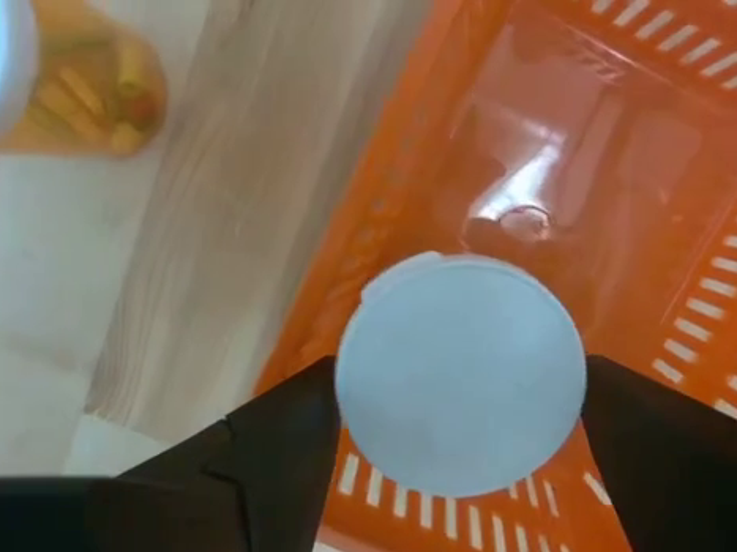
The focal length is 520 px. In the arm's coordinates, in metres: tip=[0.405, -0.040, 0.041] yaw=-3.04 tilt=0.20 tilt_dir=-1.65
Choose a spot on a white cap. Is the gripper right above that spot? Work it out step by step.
White cap: pixel (463, 371)
Going straight down, the gripper lands at: (460, 373)
Gap right in the image ~ -0.002 m
Gap up in the image ~ 0.005 m
Image right, in the arm's axes = (cos(yaw), sin(yaw)) = (cos(-3.04), sin(-3.04)) = (-0.995, -0.101)
Image up, in the arm's axes = (-sin(yaw), cos(yaw)) = (0.101, -0.995)
Move = gap right * image right + gap up * image up = -0.002 * (-0.995, -0.101) + 0.005 * (0.101, -0.995) = (0.002, -0.005) m
Goal = tip + move = (0.405, -0.040) + (0.002, -0.005) = (0.407, -0.045) m
Distance to move = sqrt(0.002**2 + (-0.005)**2) = 0.005 m
Lined up (within 0.02 m)? 0.005 < 0.02, so yes
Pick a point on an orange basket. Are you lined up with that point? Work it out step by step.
Orange basket: pixel (652, 147)
Going straight down, the gripper lands at: (460, 373)
Gap right in the image ~ 0.062 m
Gap up in the image ~ 0.052 m
Image right, in the arm's axes = (cos(yaw), sin(yaw)) = (cos(-3.04), sin(-3.04)) = (-0.995, -0.101)
Image up, in the arm's axes = (-sin(yaw), cos(yaw)) = (0.101, -0.995)
Move = gap right * image right + gap up * image up = 0.062 * (-0.995, -0.101) + 0.052 * (0.101, -0.995) = (-0.056, -0.058) m
Goal = tip + move = (0.405, -0.040) + (-0.056, -0.058) = (0.349, -0.098) m
Distance to move = sqrt((-0.056)**2 + (-0.058)**2) = 0.081 m
Lined up (within 0.02 m)? 0.081 >= 0.02, so no
